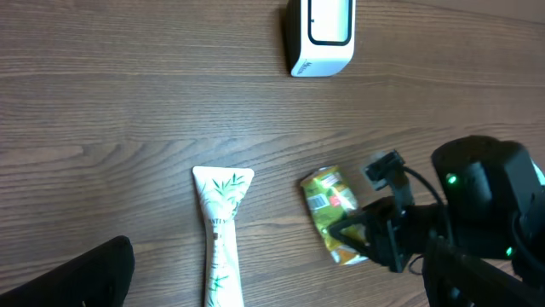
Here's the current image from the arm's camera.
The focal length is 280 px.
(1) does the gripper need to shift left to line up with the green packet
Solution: no
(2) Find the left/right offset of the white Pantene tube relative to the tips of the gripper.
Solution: 7 cm to the left
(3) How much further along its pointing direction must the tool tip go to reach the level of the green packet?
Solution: 25 cm
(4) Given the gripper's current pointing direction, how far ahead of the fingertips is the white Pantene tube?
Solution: 24 cm
